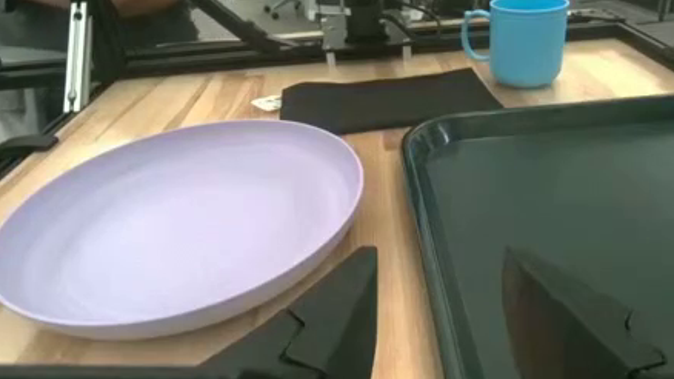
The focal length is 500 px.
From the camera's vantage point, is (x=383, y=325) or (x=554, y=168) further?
(x=554, y=168)

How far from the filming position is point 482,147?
44.5 centimetres

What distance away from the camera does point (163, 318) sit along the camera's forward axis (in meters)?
0.265

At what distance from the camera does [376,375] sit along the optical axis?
257mm

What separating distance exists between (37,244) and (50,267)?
0.077 ft

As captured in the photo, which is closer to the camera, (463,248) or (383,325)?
(383,325)

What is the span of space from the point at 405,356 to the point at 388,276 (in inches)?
2.52

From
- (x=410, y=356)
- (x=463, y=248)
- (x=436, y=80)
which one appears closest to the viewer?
(x=410, y=356)

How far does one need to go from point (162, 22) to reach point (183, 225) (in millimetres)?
549

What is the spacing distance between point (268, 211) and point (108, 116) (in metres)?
0.326

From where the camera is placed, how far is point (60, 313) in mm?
326

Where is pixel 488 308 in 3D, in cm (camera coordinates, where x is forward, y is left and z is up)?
(28.1, -8.8, -6.9)

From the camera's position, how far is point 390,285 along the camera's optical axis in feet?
1.024

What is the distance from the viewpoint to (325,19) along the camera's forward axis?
2.306ft

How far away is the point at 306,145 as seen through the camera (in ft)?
1.456

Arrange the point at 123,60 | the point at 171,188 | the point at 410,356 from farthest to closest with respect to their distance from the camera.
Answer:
the point at 123,60
the point at 171,188
the point at 410,356

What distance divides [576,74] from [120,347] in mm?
543

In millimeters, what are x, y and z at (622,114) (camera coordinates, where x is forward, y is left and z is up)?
(450, -274, 72)

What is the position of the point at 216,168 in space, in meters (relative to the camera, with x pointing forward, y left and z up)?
(0.454, 0.104, 0.018)

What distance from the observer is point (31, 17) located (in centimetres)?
84.5

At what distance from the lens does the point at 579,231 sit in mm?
327

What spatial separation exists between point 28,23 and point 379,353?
2.776ft

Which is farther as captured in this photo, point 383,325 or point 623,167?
point 623,167
